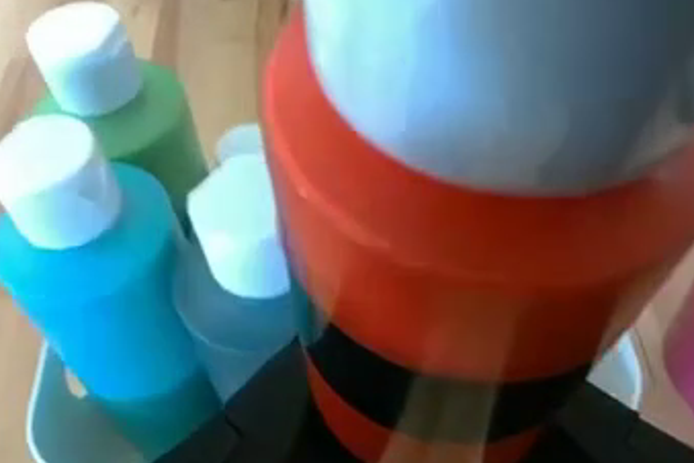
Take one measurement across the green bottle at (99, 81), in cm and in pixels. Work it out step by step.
Physical size ~ 6.1 cm
Endpoints: (27, 34), (198, 146)
Size in pixels = sqrt((198 - 27)**2 + (146 - 34)**2) = 204 px
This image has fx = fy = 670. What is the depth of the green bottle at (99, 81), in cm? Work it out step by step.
Distance = focal length * physical size / size in pixels = 670 * 6.1 / 204 = 20.0 cm
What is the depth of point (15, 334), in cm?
32.2
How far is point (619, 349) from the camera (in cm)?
21.7
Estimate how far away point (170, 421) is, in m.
0.22
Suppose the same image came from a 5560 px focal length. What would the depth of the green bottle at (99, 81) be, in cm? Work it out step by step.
Distance = focal length * physical size / size in pixels = 5560 * 6.1 / 204 = 166.3 cm
